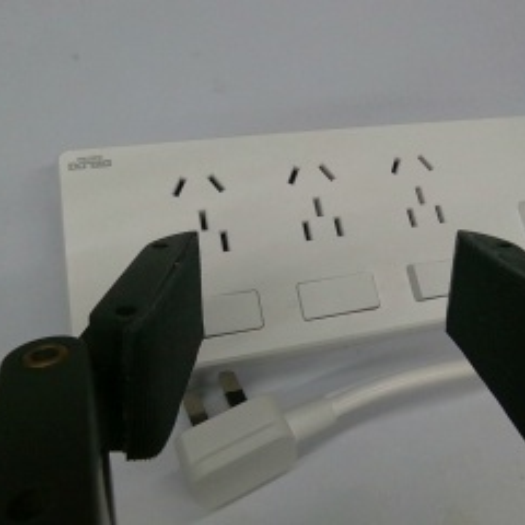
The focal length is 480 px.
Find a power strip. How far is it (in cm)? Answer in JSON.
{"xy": [324, 213], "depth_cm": 18.1}
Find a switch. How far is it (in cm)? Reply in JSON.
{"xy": [337, 296], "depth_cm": 17.2}
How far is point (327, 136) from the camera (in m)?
0.191
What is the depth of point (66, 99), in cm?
20.2
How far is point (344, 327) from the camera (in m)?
0.170
